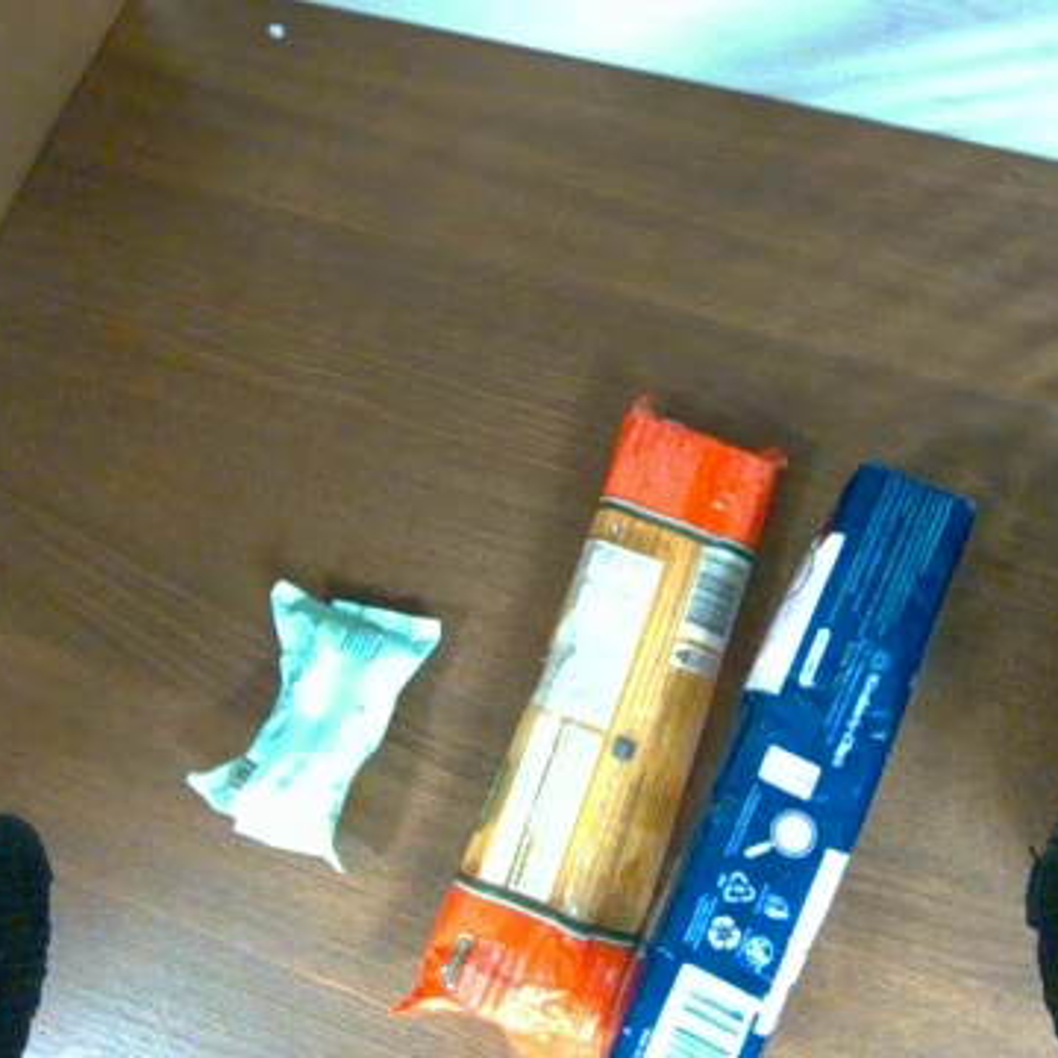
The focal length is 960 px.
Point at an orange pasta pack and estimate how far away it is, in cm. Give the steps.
Location: (559, 871)
Edge pixels: (527, 706), (689, 768)
Size in pixels = √((689 - 527)² + (768 - 706)²) = 173 px
Physical size ≈ 7.8 cm
Distance = focal length · physical size / size in pixels = 960 · 7.8 / 173 = 43.3 cm
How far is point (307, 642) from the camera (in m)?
0.46
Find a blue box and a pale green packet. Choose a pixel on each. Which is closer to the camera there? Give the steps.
Blue box: at (847, 636), depth ≈ 39.0 cm
Pale green packet: at (357, 648), depth ≈ 44.9 cm
Compare the depths: 39.0 < 44.9
Closer: blue box
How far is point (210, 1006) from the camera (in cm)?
43.9
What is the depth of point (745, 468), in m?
0.45
